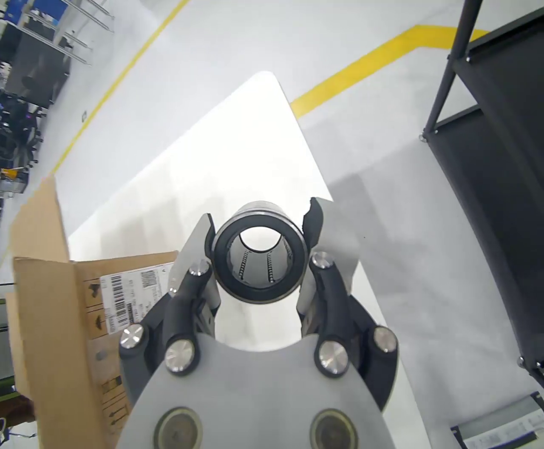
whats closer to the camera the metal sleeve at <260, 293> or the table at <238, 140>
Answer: the metal sleeve
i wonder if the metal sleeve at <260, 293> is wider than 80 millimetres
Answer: no
